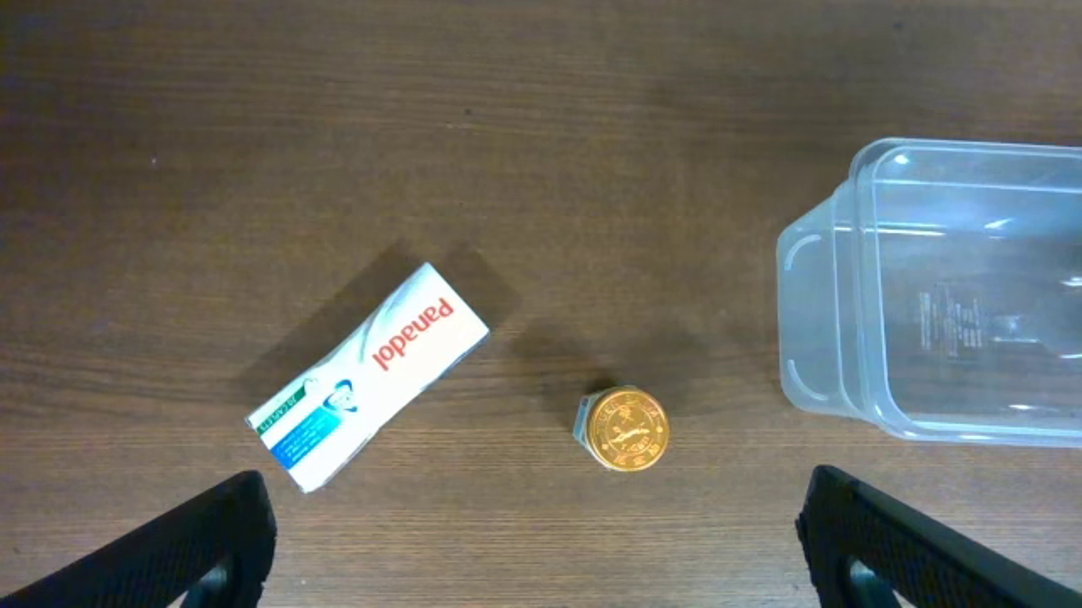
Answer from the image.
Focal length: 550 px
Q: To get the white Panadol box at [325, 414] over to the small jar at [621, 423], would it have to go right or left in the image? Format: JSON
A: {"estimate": "right"}
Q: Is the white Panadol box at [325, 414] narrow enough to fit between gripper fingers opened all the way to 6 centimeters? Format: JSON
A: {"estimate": true}
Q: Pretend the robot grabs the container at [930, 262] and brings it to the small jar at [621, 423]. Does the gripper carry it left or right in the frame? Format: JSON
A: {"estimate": "left"}
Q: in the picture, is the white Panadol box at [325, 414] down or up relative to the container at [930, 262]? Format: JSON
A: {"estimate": "down"}
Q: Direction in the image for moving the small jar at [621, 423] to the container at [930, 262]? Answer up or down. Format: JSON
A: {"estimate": "up"}
